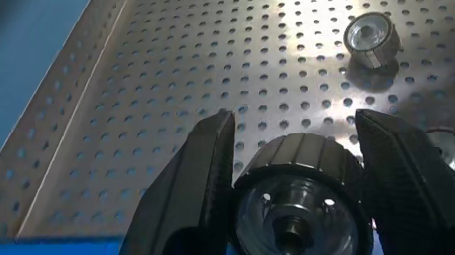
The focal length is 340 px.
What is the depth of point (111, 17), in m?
0.346
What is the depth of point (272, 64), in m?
0.272
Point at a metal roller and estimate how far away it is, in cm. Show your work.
Position in the image: (371, 39)
Opposite edges: (359, 16), (386, 64)
Size in the image = sqrt((386 - 359)^2 + (64 - 16)^2) = 55 px
Actual size: about 4.0 cm
Distance from the camera = focal length * actual size / size in the image = 340 * 4.0 / 55 = 24.7 cm
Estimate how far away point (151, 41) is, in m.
0.319
